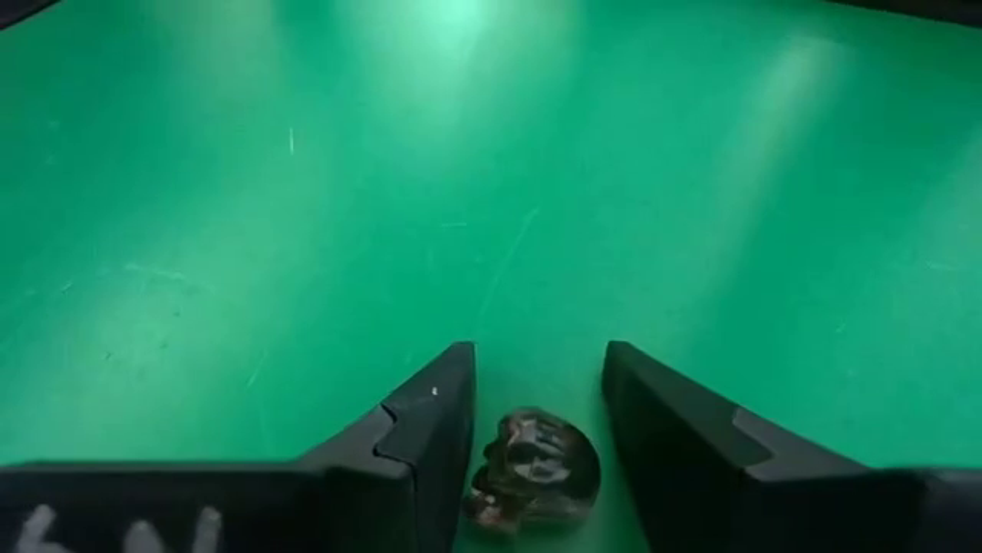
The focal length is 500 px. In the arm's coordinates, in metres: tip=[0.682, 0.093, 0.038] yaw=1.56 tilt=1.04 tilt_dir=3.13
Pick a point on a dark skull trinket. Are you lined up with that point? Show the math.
Dark skull trinket: pixel (534, 470)
Where the gripper would land if lowered straight down: (543, 365)
Error right in the picture ≈ -0.004 m
Error up in the picture ≈ -0.025 m
Picture right, in the arm's axes = (cos(yaw), sin(yaw)) = (cos(1.56), sin(1.56)) = (0.011, 1.000)
Picture up, in the arm's axes = (-sin(yaw), cos(yaw)) = (-1.000, 0.011)
Move = error right × picture right + error up × picture up = -0.004 × (0.011, 1.000) + (-0.025) × (-1.000, 0.011) = (0.025, -0.004) m
New position = tip + move = (0.682, 0.093) + (0.025, -0.004) = (0.707, 0.089) m
Distance to move = √(0.025² + (-0.004)²) = 0.025 m
Lined up (within 0.02 m)? 0.025 ≥ 0.02, so no
